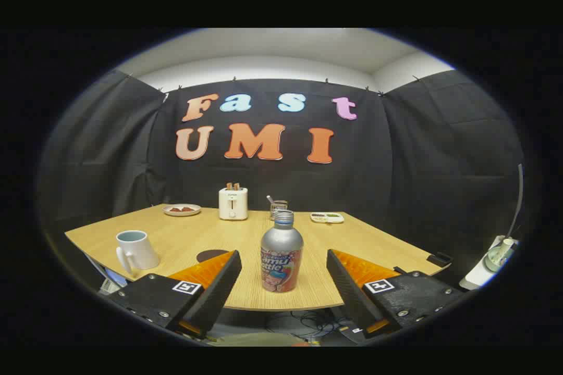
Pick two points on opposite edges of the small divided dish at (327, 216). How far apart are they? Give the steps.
Physical span ~ 15.7 cm
Opposite edges: (309, 217), (344, 218)
Apparent span = sqrt((344 - 309)**2 + (218 - 217)**2) = 35 px
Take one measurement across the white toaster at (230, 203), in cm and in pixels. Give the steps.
Physical span ~ 12.6 cm
Opposite edges: (219, 203), (247, 203)
Apparent span = 247 - 219 = 28 px
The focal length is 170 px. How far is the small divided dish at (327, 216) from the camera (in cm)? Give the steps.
Depth = focal length * physical span / apparent span = 170 * 15.7 / 35 = 76.3 cm
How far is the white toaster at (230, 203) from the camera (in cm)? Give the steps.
Depth = focal length * physical span / apparent span = 170 * 12.6 / 28 = 76.5 cm
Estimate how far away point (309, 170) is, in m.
0.913
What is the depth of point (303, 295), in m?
0.236
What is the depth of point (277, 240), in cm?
23.4
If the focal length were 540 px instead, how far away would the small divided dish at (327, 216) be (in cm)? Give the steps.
Depth = focal length * physical span / apparent span = 540 * 15.7 / 35 = 242.2 cm
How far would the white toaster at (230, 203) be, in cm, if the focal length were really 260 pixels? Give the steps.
Depth = focal length * physical span / apparent span = 260 * 12.6 / 28 = 117.0 cm
